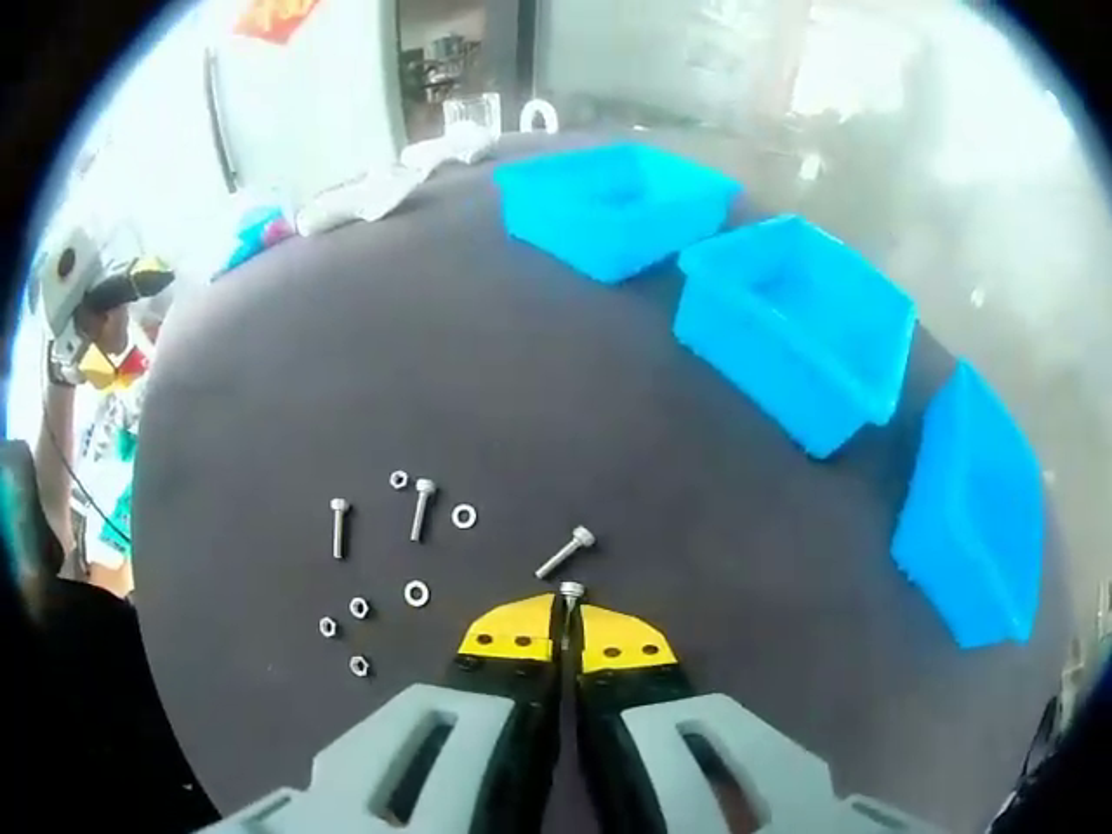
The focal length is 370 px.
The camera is 13.5cm above the work surface.
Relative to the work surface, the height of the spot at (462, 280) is 0.0cm.
